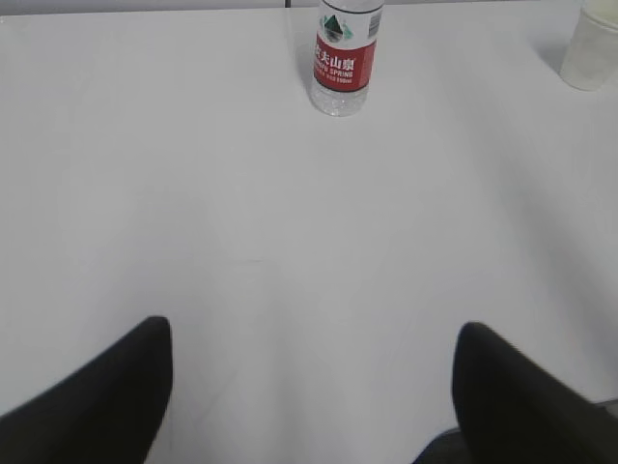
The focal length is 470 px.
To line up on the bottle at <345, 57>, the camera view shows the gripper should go up.
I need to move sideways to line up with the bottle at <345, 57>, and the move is 3.0 centimeters right.
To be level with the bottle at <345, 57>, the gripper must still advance 38.8 centimeters.
